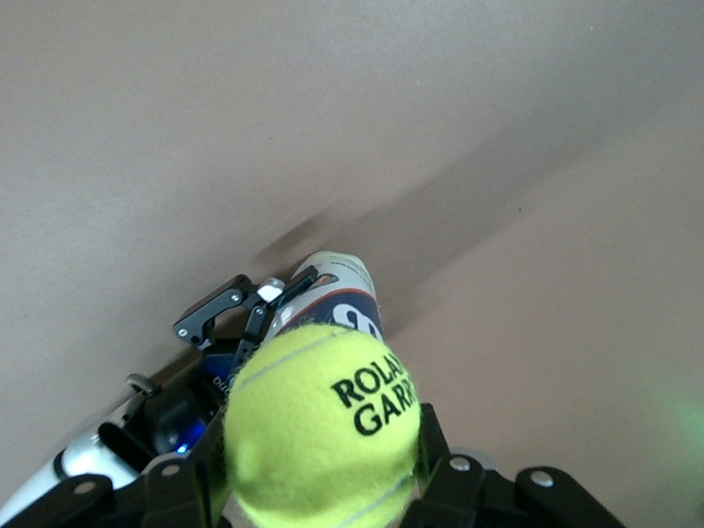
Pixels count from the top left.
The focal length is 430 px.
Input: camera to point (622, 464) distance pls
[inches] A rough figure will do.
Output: 20 in
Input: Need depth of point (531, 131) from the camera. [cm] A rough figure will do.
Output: 36 cm
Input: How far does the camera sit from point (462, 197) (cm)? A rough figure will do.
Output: 38 cm
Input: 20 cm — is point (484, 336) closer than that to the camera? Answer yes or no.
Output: no
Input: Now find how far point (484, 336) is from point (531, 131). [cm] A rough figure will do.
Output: 20 cm
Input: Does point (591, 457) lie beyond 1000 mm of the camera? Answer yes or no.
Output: no
